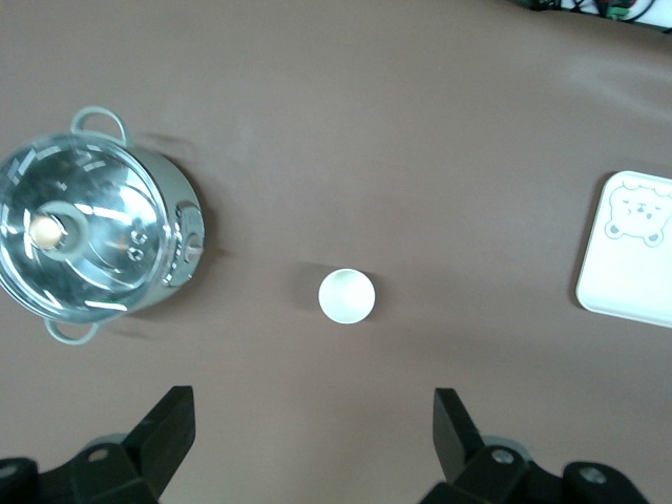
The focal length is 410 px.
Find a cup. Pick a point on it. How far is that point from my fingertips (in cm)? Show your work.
Where the fingertips would meet: at (313, 410), depth ≈ 16.4 cm
Cup: at (347, 294), depth ≈ 56.5 cm
Ahead = object depth - fingertip depth = 56.5 - 16.4 = 40.1 cm
Right of the fingertips ≈ 2.1 cm
Down from the fingertips ≈ -1.0 cm
Total distance = √(ahead² + right² + down²) = √(40.1² + 2.1² + (-1.0)²) = 40.2 cm
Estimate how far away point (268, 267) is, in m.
0.65
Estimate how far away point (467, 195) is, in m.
0.63
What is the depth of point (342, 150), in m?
0.63
